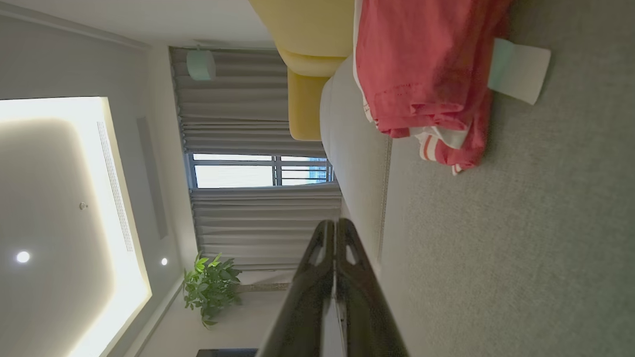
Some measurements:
Estimate the distance from the camera to point 146,68. Use m.

3.43

what depth is point 222,238 at
Use m.

4.10

Say whether point 34,194 is located less than 5 m from the camera that shot this. True or false?

True.

depth of point 92,4
Use m.

1.80

Find out if point 429,345 is farther than 0.5 m from the camera
True or false?

False.

Estimate how far from the lens point 149,10 is. Use m.

1.97

Give the depth of point 246,93 relative to the camera. Use m.

3.59

